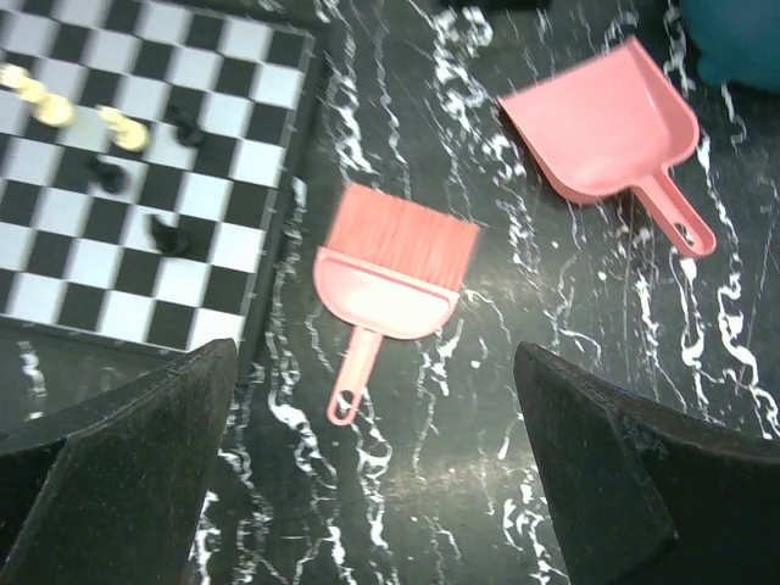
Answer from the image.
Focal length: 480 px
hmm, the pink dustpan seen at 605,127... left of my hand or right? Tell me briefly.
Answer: I'd say right.
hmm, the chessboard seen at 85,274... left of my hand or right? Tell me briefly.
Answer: I'd say left.
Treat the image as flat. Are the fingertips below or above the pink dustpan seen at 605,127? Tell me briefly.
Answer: In the image, the fingertips are below the pink dustpan seen at 605,127.
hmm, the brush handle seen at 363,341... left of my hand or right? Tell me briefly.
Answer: I'd say left.
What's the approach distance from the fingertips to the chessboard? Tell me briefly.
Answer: 16.9 centimetres from the fingertips.
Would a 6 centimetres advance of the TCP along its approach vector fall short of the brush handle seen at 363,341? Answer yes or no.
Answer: yes
